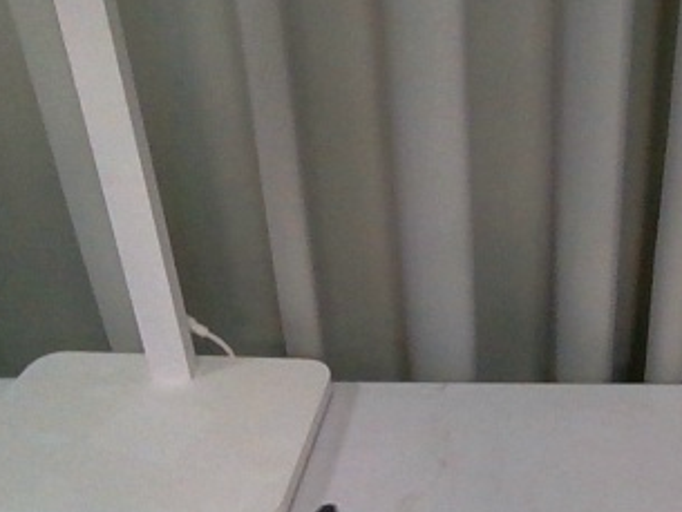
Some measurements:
**Question:** Is pixel column 133, row 36 less than 0.3 m away from where the picture was taken?
**Answer:** no

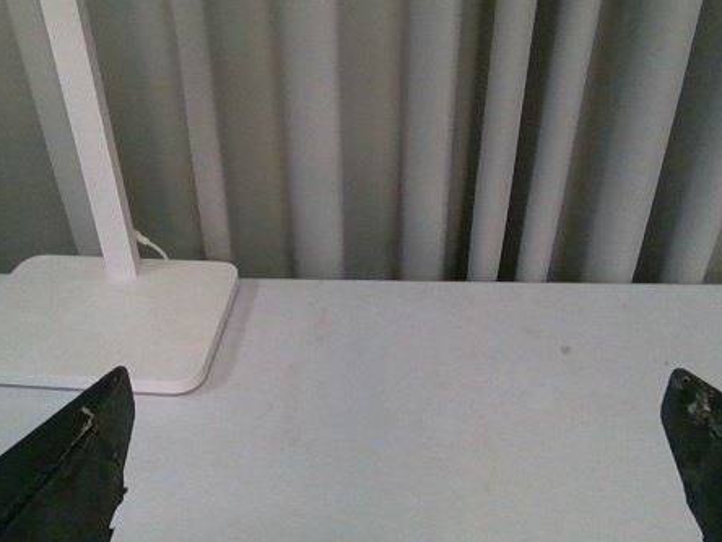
**Question:** Is pixel column 111, row 181 less than 0.3 m away from where the picture was taken?
**Answer:** no

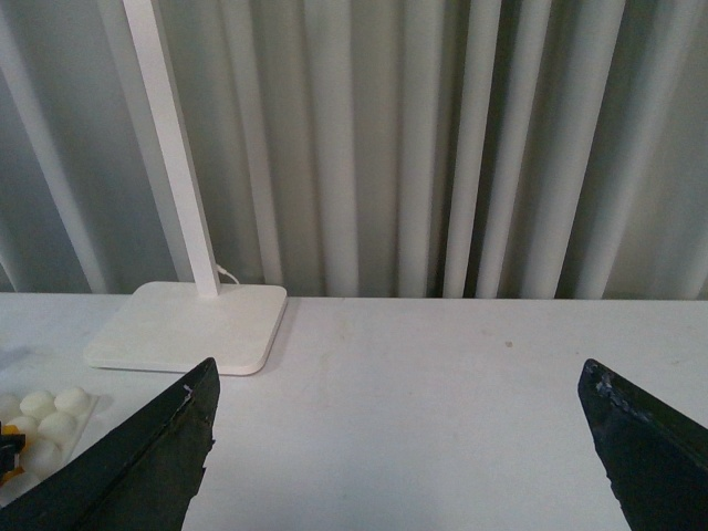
**Question:** Is pixel column 310, row 100 less than 1 m away from where the picture was taken?
**Answer:** yes

